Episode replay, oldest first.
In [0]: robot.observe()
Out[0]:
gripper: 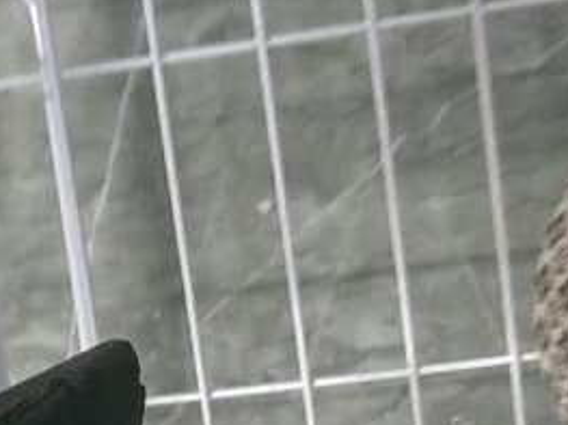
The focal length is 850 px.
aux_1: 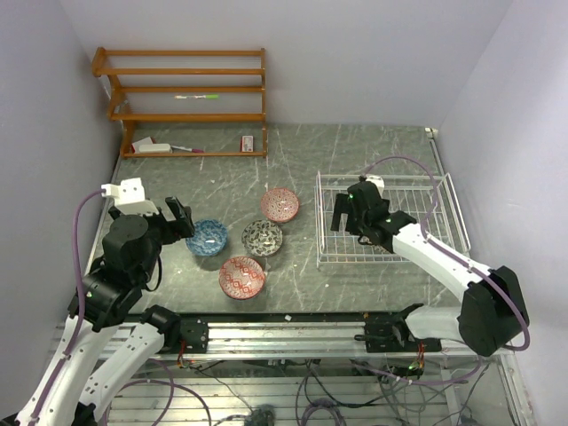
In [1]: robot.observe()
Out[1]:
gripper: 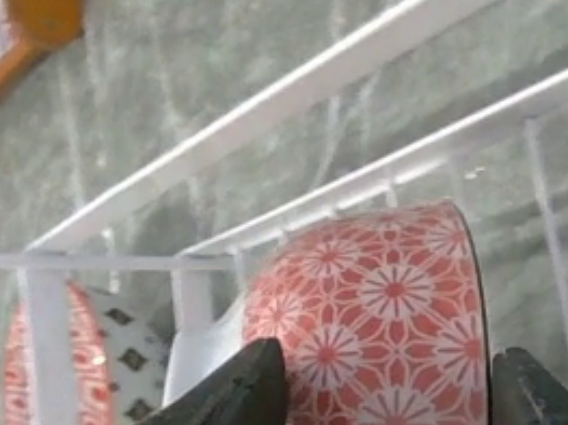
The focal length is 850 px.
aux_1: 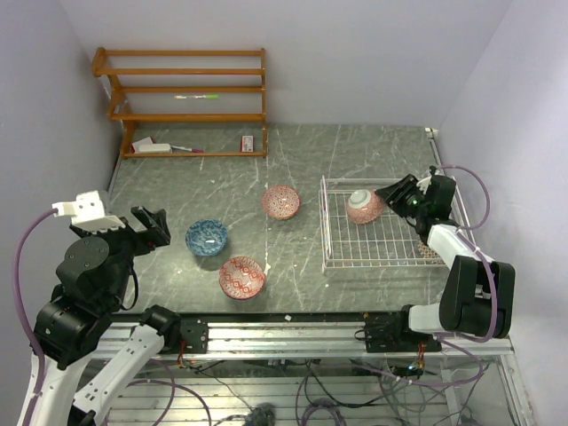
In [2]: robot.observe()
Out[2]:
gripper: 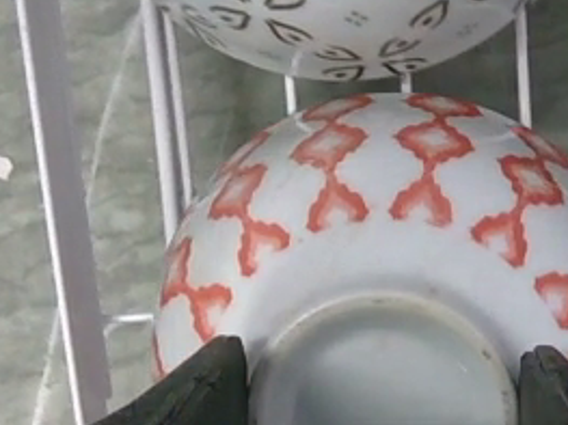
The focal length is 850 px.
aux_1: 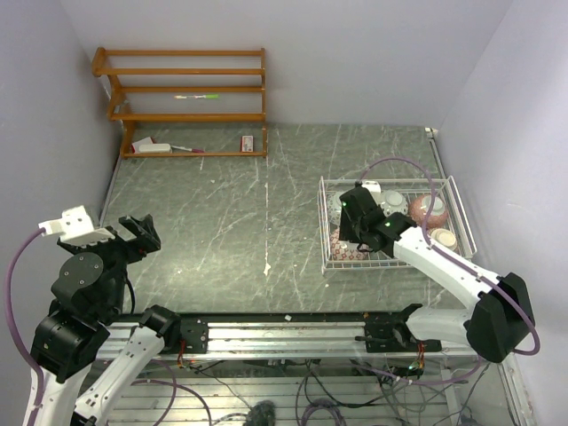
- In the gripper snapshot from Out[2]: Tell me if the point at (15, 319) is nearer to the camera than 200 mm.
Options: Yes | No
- No
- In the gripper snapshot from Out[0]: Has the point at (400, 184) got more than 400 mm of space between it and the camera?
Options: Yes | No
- No
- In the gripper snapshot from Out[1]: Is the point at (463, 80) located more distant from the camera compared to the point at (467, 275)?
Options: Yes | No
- Yes
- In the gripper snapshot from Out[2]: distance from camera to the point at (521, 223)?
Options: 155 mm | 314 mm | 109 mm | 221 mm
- 155 mm
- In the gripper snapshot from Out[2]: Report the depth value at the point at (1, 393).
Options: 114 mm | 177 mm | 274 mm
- 274 mm
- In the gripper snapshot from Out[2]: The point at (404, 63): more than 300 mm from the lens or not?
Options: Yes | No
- No
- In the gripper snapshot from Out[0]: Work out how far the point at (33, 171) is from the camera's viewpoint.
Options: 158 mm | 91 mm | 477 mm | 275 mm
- 275 mm
